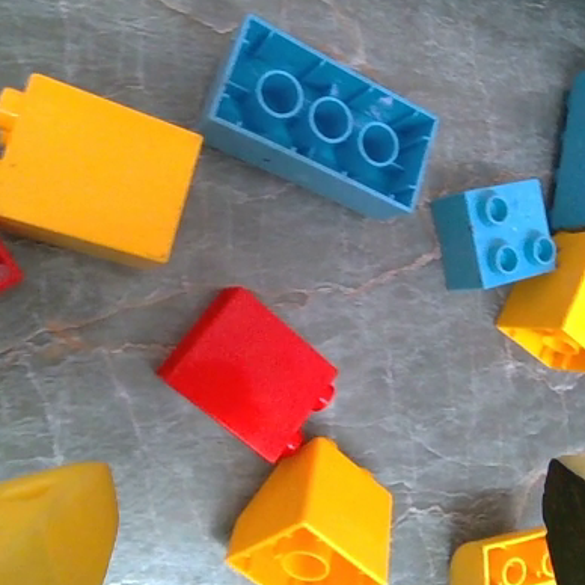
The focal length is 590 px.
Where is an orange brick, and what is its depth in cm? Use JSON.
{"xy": [311, 526], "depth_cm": 14.6}
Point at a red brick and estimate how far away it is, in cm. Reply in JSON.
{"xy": [248, 368], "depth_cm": 15.8}
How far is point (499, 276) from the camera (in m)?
0.190
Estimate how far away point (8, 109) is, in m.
0.125
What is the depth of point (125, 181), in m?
0.132
